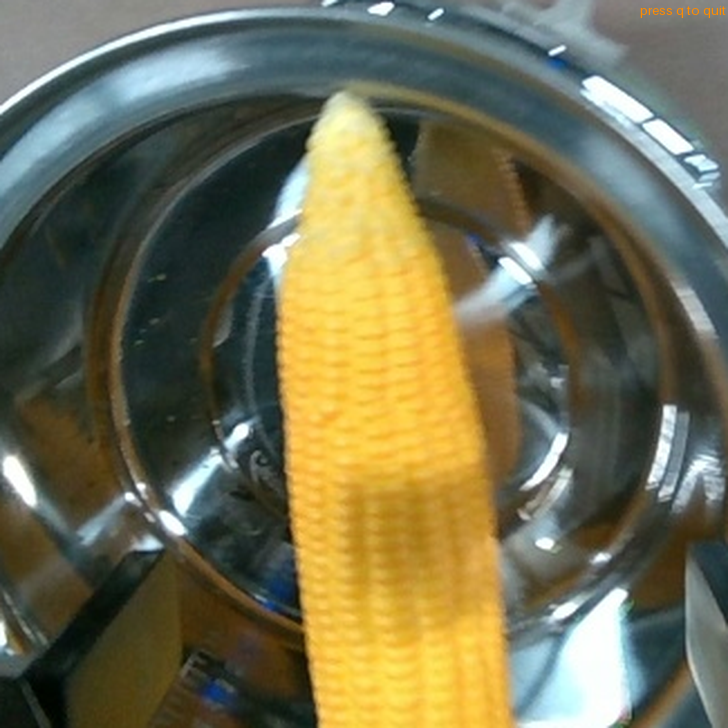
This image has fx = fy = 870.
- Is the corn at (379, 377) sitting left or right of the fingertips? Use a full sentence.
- Relative to my fingers, the corn at (379, 377) is on my left.
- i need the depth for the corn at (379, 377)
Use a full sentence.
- The corn at (379, 377) sits 0.185 metres from the camera.
